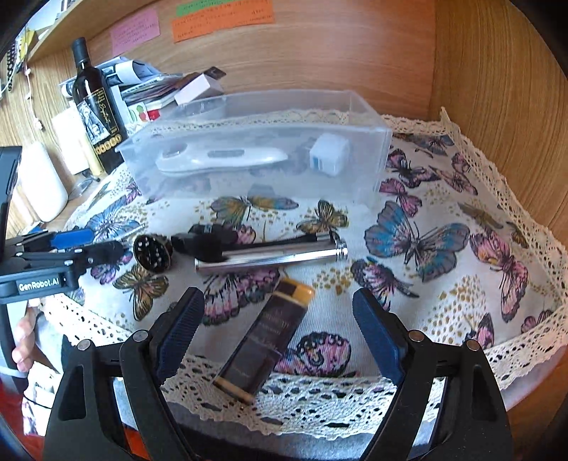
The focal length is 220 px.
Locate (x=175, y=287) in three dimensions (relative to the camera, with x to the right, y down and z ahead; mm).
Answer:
(-73, 37, 141)

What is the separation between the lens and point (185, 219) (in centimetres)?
18.9

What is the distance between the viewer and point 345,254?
0.140 m

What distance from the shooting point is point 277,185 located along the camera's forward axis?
189 mm

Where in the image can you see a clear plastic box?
(256,156)

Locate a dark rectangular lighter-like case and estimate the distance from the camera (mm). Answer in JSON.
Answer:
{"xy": [265, 337], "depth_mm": 104}

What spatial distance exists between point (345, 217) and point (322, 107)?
0.182m

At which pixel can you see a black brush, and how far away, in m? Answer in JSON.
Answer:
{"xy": [209, 243], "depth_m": 0.135}

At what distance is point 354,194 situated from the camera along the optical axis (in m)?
0.182

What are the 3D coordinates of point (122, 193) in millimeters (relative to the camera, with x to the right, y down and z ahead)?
(-209, -56, 235)

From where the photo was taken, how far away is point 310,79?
0.336 meters

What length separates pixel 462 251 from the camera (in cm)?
12.0

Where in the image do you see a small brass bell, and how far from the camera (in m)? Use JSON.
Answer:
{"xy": [153, 254], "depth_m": 0.142}

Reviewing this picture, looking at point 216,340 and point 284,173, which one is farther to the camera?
point 284,173

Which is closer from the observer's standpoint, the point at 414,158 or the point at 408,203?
the point at 408,203

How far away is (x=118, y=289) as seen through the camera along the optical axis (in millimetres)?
139

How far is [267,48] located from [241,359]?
45.5cm

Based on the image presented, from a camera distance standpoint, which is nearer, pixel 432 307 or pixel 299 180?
pixel 432 307

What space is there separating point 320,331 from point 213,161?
0.508 feet

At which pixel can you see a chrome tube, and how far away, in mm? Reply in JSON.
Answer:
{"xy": [270, 257], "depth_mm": 143}

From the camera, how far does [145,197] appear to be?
219mm

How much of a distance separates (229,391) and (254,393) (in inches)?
0.47

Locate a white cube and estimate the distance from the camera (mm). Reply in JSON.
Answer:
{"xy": [328, 153], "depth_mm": 156}
